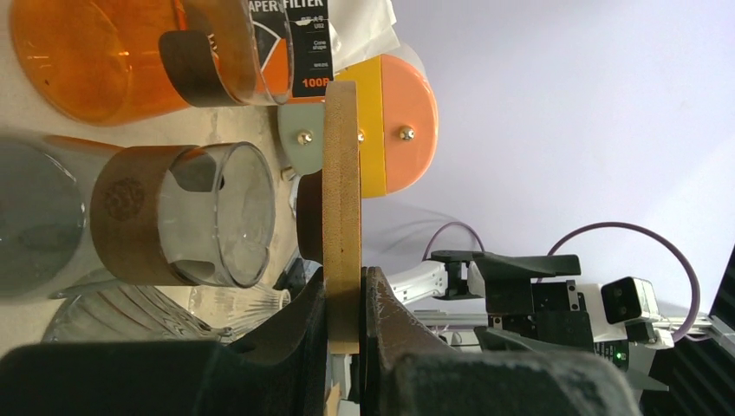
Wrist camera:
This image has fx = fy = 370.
### Tell which is farther away: the surface at [517, 96] or the surface at [407, 340].
the surface at [517, 96]

### How far does the surface at [498, 112] lie from the point of view of this shot (cm)? A rough figure will do.
75 centimeters

### Which is farther out, the surface at [423, 263] or the surface at [91, 19]?
the surface at [423, 263]

### From where this photo was taken, how far away is the surface at [707, 247] (cm)? A rough figure will do.
82 centimeters

### How far is the surface at [470, 178] from me, looking through this camera (cm)? A rough figure will do.
81 centimeters

